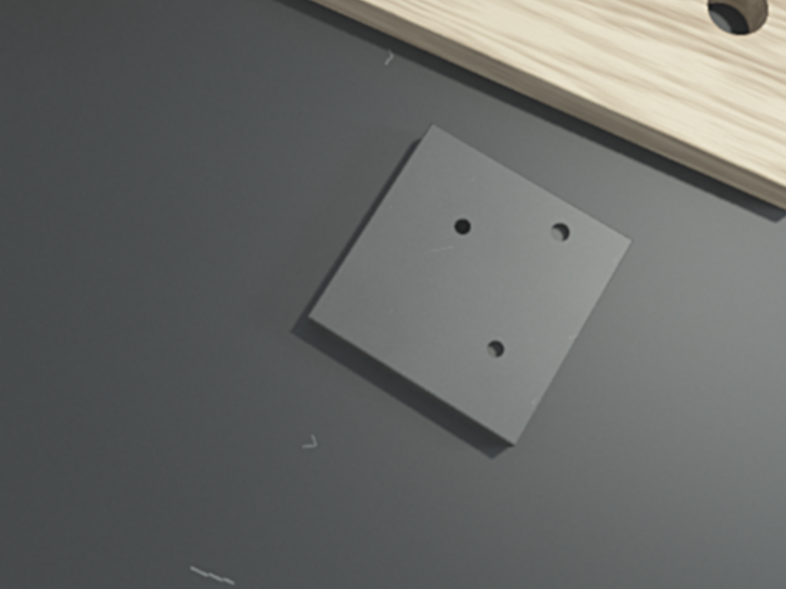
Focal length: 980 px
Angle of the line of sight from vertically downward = 11 degrees
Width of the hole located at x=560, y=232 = 0.006 m
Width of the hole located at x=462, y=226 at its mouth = 0.006 m
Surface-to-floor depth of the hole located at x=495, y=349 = 0.005 m
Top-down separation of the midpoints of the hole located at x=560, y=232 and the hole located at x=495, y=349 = 0.043 m
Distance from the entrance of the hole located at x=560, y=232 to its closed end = 0.004 m
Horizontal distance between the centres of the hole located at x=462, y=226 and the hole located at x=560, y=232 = 0.031 m
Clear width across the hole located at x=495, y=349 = 0.005 m
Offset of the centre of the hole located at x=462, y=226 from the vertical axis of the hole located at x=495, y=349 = 0.040 m
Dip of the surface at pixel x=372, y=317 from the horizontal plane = 0 degrees
